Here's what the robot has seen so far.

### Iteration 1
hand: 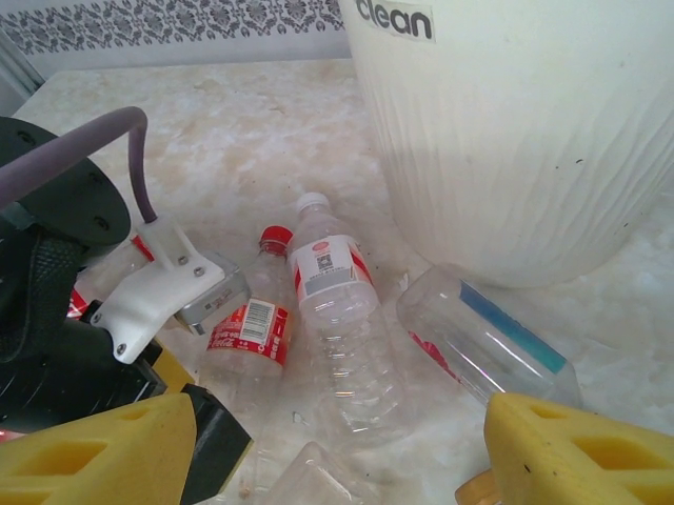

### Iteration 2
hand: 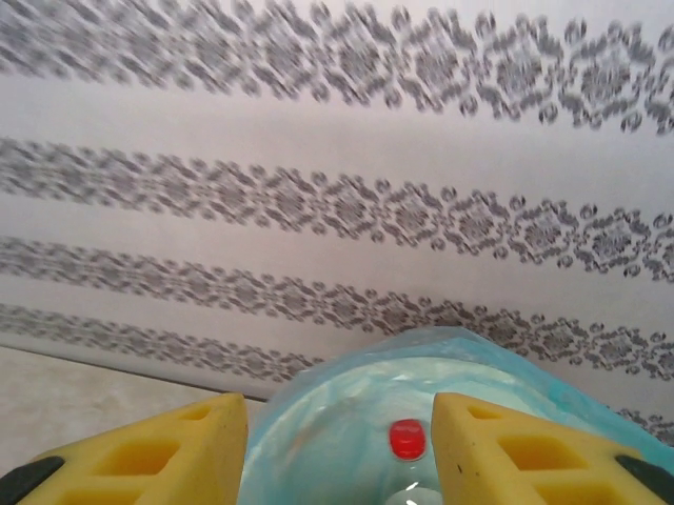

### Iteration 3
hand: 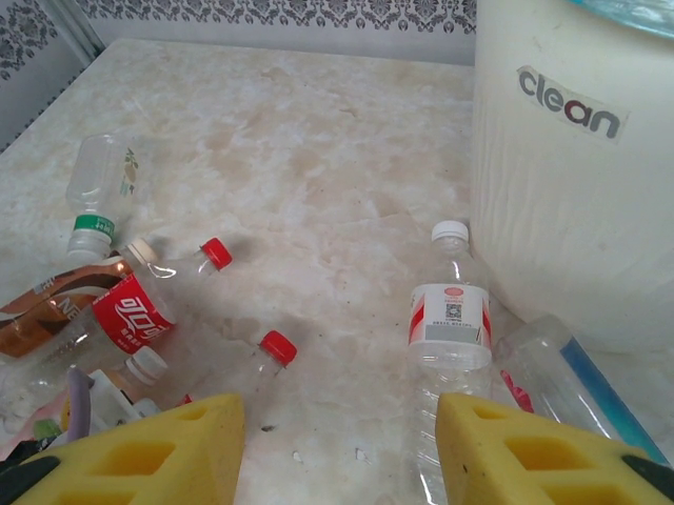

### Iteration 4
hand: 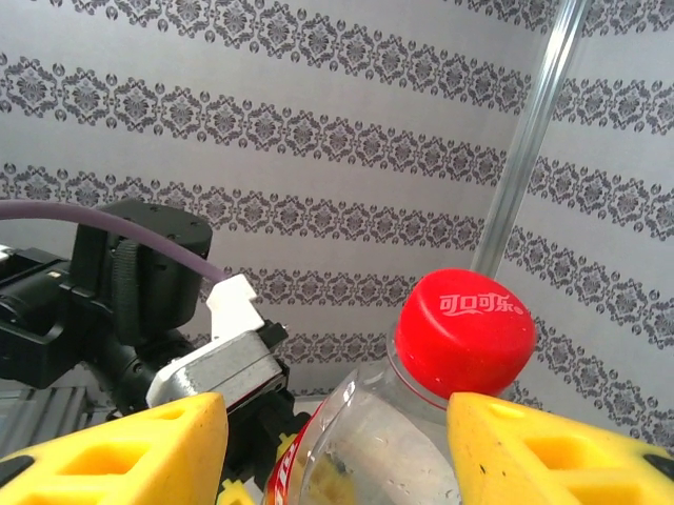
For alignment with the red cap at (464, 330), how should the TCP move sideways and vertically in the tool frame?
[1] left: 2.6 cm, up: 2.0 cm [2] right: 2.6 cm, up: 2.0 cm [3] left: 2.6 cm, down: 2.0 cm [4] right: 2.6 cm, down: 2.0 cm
2
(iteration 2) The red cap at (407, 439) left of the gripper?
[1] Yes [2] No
2
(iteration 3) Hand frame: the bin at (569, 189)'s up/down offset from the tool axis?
Up: 1.4 cm
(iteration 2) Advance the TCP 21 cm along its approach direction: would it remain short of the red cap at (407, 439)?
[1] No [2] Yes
1
